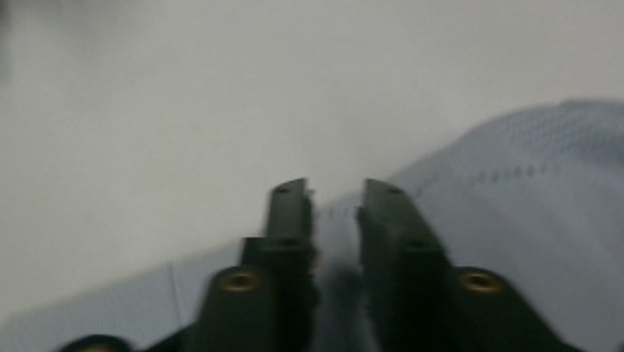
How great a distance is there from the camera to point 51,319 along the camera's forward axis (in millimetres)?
161

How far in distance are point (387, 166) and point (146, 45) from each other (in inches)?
6.22

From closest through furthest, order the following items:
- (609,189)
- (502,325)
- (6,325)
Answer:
(502,325)
(6,325)
(609,189)

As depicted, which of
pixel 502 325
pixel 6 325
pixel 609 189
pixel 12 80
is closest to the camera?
pixel 502 325

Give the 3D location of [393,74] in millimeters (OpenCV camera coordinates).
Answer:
(45, -56, 241)

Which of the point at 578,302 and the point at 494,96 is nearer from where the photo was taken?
the point at 578,302

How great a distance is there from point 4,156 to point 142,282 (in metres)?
0.104

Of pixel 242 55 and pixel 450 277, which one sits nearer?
pixel 450 277

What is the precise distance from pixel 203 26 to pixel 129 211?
129mm

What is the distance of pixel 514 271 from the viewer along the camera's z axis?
0.168 meters

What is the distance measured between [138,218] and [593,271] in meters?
0.191

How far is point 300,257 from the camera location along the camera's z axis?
7.7cm

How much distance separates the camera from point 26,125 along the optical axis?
21.4 centimetres

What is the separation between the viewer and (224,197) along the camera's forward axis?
0.195 m

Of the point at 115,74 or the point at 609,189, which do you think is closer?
the point at 609,189

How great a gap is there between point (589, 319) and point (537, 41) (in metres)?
0.170

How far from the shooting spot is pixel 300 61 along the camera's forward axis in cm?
24.4

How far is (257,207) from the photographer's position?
19.2cm

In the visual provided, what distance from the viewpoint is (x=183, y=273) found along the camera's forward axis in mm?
174

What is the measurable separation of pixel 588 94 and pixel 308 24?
162mm

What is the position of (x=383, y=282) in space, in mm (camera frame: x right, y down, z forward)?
(14, 21, 81)

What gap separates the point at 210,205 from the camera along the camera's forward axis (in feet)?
0.630

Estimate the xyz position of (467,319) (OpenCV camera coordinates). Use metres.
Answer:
(0.023, 0.021, 0.062)
